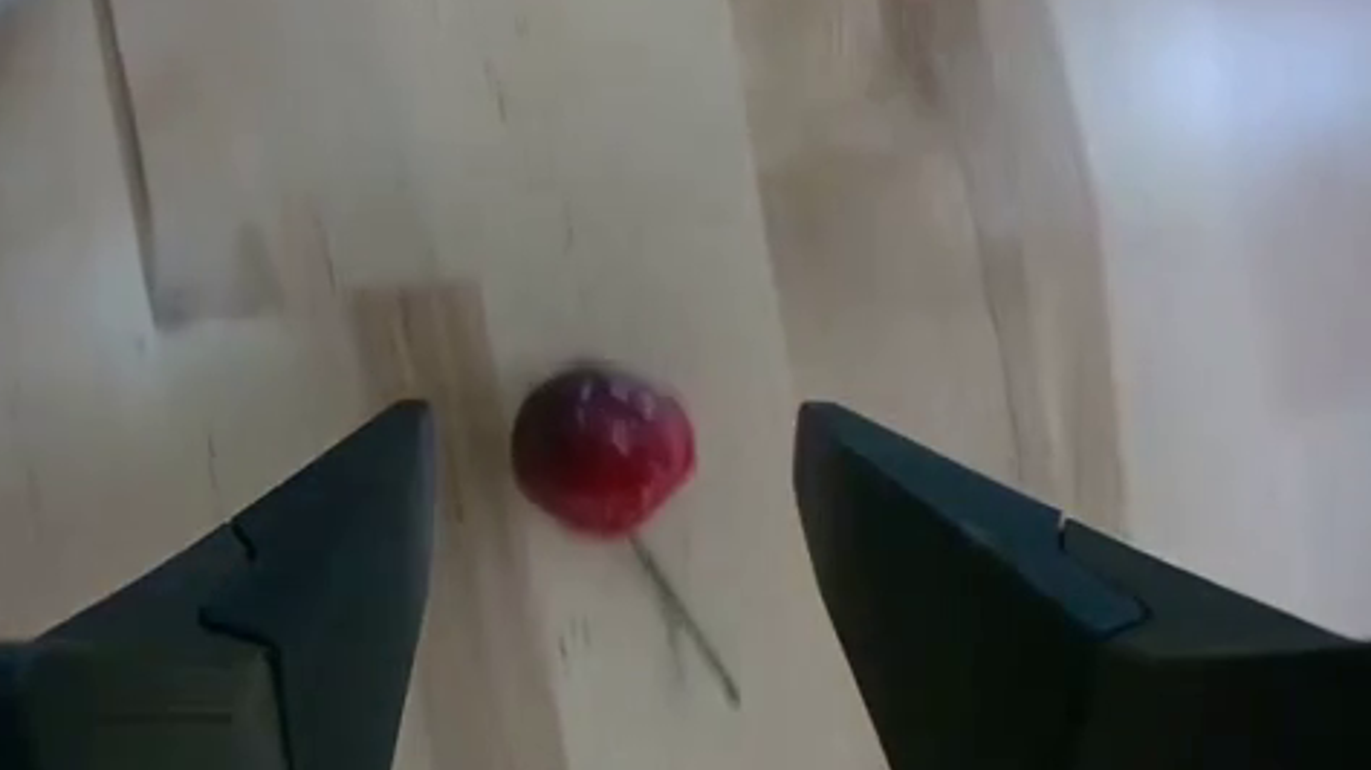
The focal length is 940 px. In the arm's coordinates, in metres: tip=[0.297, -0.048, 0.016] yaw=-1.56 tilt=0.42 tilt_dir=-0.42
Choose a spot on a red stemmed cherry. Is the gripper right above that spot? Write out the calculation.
Red stemmed cherry: at (603, 458)
Going straight down, the gripper lands at: (603, 423)
Offset right in the picture ≈ 0.000 m
Offset up in the picture ≈ -0.004 m
Picture right, in the arm's axes = (cos(yaw), sin(yaw)) = (cos(-1.56), sin(-1.56)) = (0.011, -1.000)
Picture up, in the arm's axes = (-sin(yaw), cos(yaw)) = (1.000, 0.011)
Move = offset right × picture right + offset up × picture up = 0.000 × (0.011, -1.000) + (-0.004) × (1.000, 0.011) = (-0.004, 0.000) m
Goal = tip + move = (0.297, -0.048) + (-0.004, 0.000) = (0.293, -0.048) m
Length of the move = √((-0.004)² + 0.000²) = 0.004 m
Lined up (within 0.02 m)? 0.004 < 0.02, so yes
